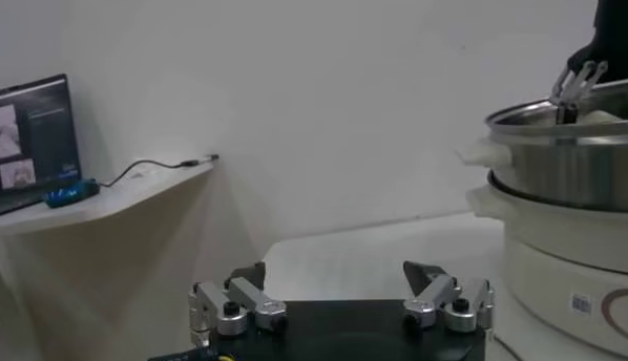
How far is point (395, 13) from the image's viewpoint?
26.30 inches

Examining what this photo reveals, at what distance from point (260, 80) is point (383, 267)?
0.449 meters

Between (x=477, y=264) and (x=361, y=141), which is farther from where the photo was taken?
(x=361, y=141)

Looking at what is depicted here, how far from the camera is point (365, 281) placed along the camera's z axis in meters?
0.538

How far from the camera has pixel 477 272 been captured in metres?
0.493

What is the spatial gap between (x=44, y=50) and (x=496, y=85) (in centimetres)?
96.7

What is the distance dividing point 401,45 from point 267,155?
35.6cm

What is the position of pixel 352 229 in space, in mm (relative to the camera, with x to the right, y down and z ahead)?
(87, 111, 784)

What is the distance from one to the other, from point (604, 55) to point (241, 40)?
0.596 m

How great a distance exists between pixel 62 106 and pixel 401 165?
0.756 metres

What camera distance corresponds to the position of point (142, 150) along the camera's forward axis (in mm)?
801

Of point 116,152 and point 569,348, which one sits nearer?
point 569,348

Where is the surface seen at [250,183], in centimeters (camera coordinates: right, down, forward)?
(-14.4, 0.6, 78.8)

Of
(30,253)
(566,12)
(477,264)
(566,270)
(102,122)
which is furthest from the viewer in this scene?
(30,253)

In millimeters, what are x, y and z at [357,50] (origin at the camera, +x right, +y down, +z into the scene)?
(86, -257, 693)

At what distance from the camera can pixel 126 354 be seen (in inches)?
37.60

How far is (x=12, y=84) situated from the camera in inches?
31.59

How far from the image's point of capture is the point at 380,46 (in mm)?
686

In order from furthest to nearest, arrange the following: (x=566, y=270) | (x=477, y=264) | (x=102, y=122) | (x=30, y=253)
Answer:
(x=30, y=253) → (x=102, y=122) → (x=477, y=264) → (x=566, y=270)

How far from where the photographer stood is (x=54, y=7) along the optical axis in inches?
29.49

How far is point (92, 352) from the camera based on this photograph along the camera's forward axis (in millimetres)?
968

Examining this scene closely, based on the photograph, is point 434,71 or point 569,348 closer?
point 569,348

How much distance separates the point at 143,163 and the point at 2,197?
324 millimetres
